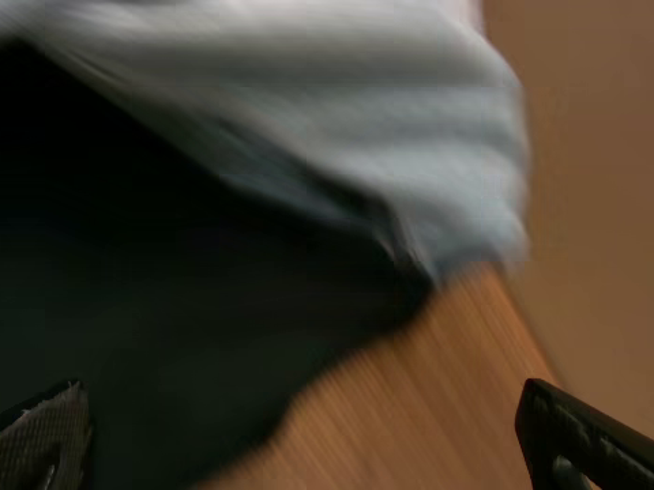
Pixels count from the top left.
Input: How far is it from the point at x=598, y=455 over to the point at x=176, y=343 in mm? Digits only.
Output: 134
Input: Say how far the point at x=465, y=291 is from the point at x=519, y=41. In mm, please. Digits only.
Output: 134
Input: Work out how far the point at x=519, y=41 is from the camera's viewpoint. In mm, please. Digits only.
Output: 213
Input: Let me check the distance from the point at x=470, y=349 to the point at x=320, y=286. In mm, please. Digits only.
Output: 107
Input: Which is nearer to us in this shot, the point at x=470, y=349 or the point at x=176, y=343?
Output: point at x=176, y=343
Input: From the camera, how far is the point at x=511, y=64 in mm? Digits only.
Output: 220
